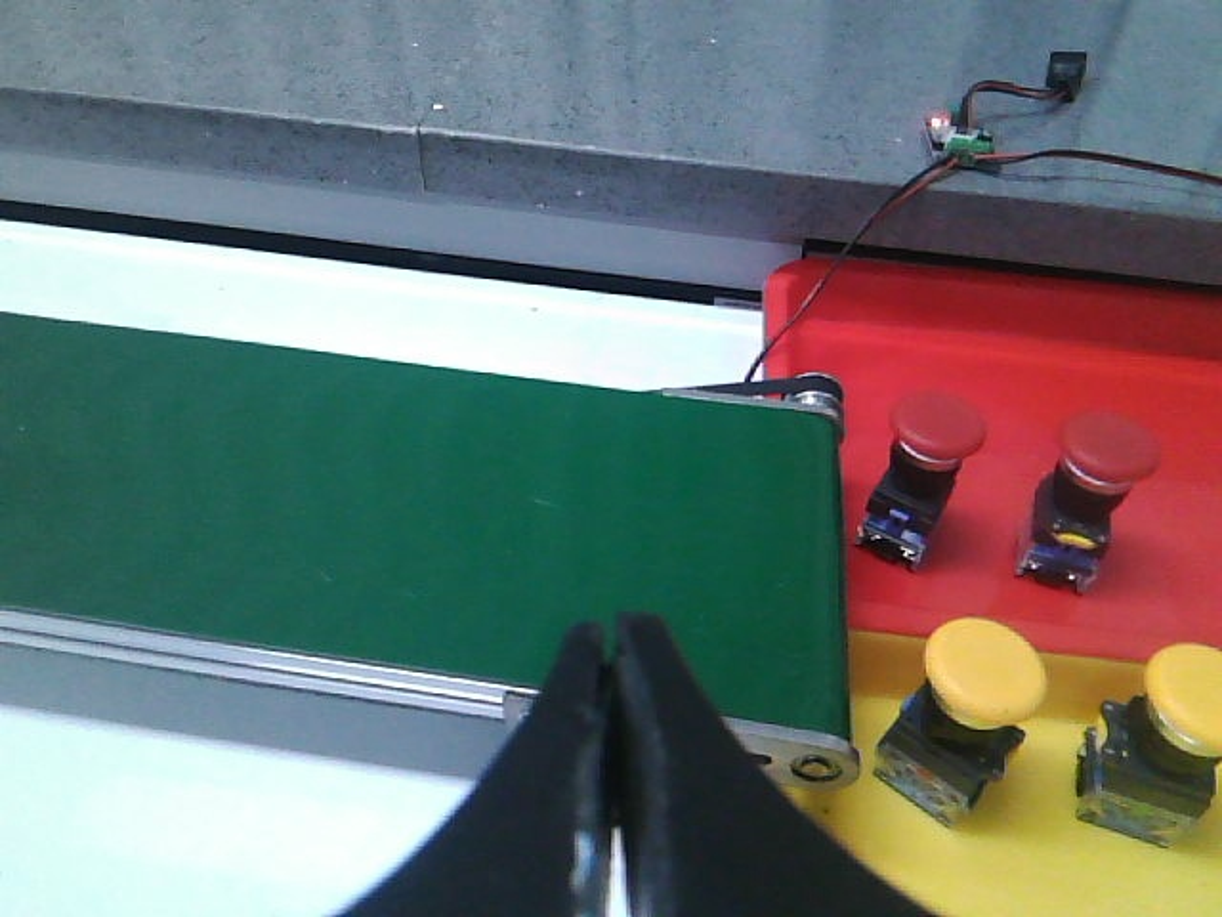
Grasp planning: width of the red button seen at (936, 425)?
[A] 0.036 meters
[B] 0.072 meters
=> A
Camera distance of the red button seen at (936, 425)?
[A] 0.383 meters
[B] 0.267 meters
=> A
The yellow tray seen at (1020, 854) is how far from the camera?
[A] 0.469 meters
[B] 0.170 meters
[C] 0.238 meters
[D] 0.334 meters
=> D
